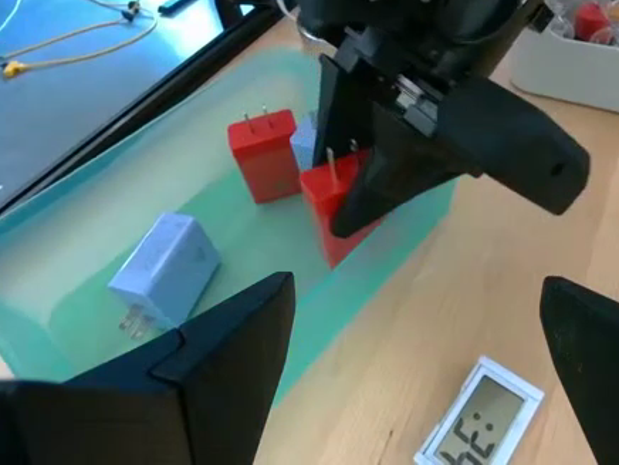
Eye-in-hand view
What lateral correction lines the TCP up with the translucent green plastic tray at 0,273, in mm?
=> Close to 228 millimetres to the left.
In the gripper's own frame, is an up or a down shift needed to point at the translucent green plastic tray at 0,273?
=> You'd move down.
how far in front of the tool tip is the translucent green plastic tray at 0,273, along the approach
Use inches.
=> It's 5.5 inches.
